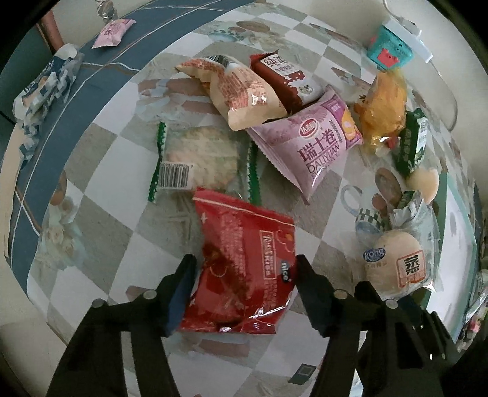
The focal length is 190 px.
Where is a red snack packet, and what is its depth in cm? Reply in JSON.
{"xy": [244, 269], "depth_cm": 9.5}
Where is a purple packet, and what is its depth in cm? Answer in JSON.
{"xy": [310, 143], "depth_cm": 12.5}
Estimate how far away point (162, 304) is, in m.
0.069
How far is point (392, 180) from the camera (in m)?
0.171
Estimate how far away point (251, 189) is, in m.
0.142
